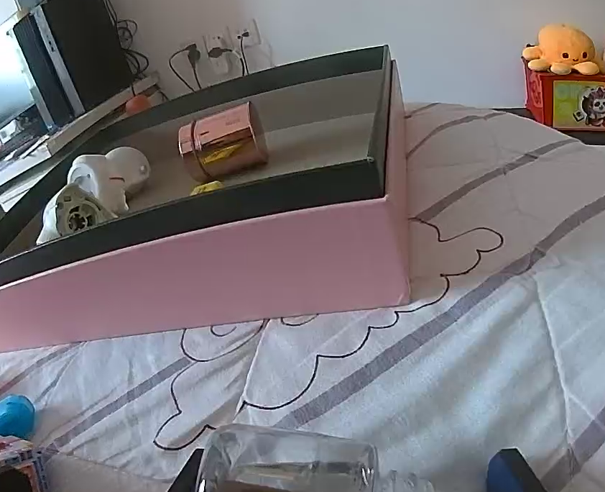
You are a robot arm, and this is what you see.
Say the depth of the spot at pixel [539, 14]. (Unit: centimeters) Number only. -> 97.1
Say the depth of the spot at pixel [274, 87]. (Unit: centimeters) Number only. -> 35.3
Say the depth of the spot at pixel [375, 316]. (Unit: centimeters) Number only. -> 16.1
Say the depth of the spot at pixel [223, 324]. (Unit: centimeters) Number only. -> 18.5
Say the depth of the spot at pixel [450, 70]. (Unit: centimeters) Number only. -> 114.3
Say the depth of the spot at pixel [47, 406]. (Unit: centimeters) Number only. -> 17.8
